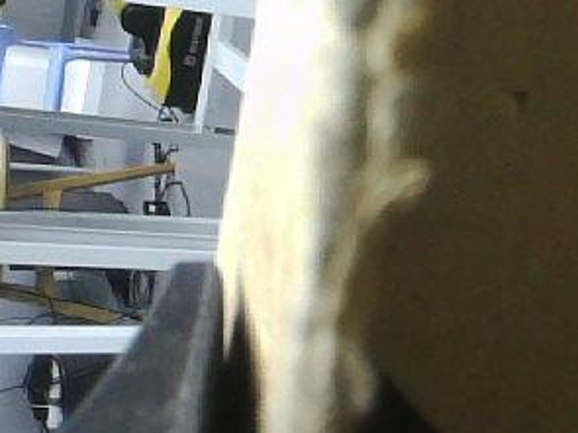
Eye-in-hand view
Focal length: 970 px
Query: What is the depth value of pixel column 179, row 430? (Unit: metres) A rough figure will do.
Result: 0.08 m.
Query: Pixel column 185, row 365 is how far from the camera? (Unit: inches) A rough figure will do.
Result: 4 in.
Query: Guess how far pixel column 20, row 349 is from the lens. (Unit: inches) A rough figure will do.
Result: 78 in.
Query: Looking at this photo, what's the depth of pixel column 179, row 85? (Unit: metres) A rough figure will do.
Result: 3.29 m.
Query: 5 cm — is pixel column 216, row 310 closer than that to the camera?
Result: No.
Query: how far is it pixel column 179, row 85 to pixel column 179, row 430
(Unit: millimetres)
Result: 3262 mm.
